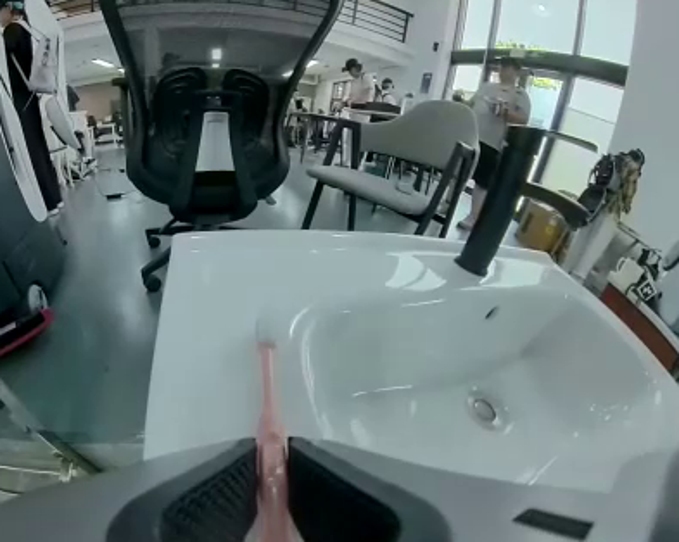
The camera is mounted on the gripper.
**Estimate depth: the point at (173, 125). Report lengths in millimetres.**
557 mm

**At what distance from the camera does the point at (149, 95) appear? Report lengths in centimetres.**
47.3 cm

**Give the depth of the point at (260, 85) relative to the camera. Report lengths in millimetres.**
601 mm

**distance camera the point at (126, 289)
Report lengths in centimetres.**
74.1 cm

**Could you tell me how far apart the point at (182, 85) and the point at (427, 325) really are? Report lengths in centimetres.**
72.3 cm

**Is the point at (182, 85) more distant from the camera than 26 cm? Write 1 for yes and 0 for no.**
1

